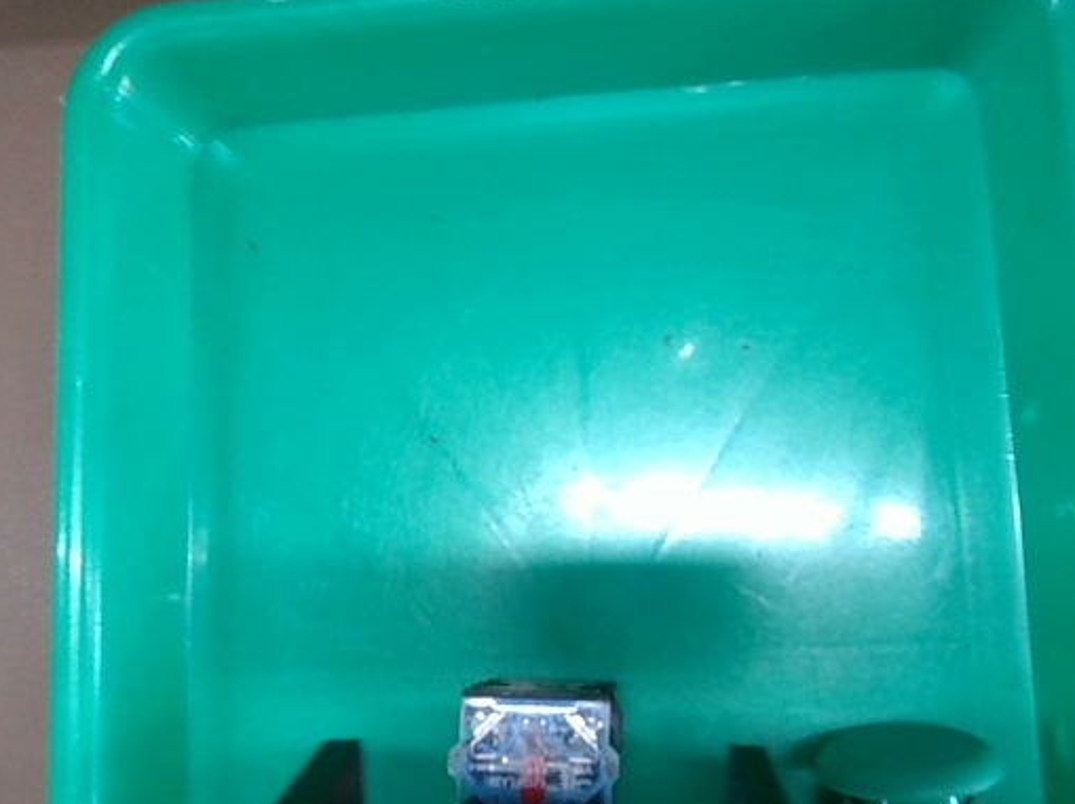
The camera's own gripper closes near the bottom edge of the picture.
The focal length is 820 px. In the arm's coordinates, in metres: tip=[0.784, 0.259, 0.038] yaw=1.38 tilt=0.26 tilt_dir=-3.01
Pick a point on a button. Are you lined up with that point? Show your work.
Button: pixel (535, 777)
Going straight down, the gripper lands at: (560, 766)
Gap right in the image ≈ -0.006 m
Gap up in the image ≈ -0.003 m
Image right, in the arm's axes = (cos(yaw), sin(yaw)) = (cos(1.38), sin(1.38)) = (0.190, 0.982)
Image up, in the arm's axes = (-sin(yaw), cos(yaw)) = (-0.982, 0.190)
Move = gap right × image right + gap up × image up = -0.006 × (0.190, 0.982) + (-0.003) × (-0.982, 0.190) = (0.002, -0.006) m
Target = tip + move = (0.784, 0.259) + (0.002, -0.006) = (0.786, 0.253) m
Distance to move = √(0.002² + (-0.006)²) = 0.006 m
Lined up (within 0.02 m)? 0.006 < 0.02, so yes
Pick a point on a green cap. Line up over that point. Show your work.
Green cap: pixel (909, 790)
Going straight down, the gripper lands at: (560, 766)
Gap right in the image ≈ 0.075 m
Gap up in the image ≈ -0.006 m
Image right, in the arm's axes = (cos(yaw), sin(yaw)) = (cos(1.38), sin(1.38)) = (0.190, 0.982)
Image up, in the arm's axes = (-sin(yaw), cos(yaw)) = (-0.982, 0.190)
Move = gap right × image right + gap up × image up = 0.075 × (0.190, 0.982) + (-0.006) × (-0.982, 0.190) = (0.020, 0.073) m
Target = tip + move = (0.784, 0.259) + (0.020, 0.073) = (0.804, 0.332) m
Distance to move = √(0.020² + 0.073²) = 0.076 m
Lined up to begin with (within 0.02 m)? 0.076 ≥ 0.02, so no
